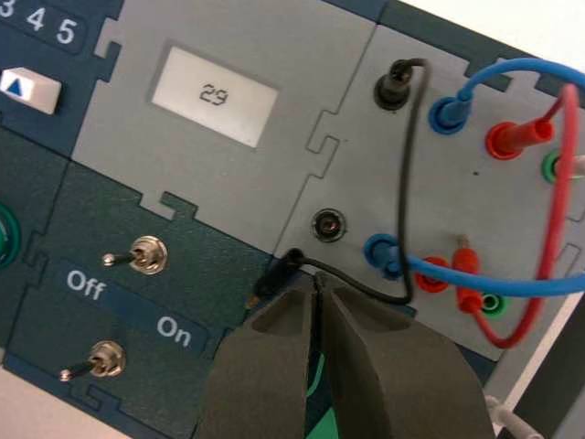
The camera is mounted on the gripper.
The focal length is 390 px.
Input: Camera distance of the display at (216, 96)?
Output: From the lens, the display at (216, 96) is about 16 cm away.
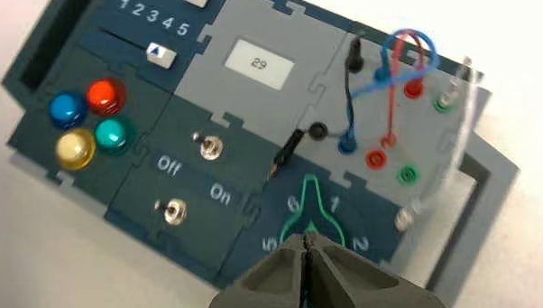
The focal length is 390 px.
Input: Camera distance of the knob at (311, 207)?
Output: From the lens, the knob at (311, 207) is about 26 cm away.
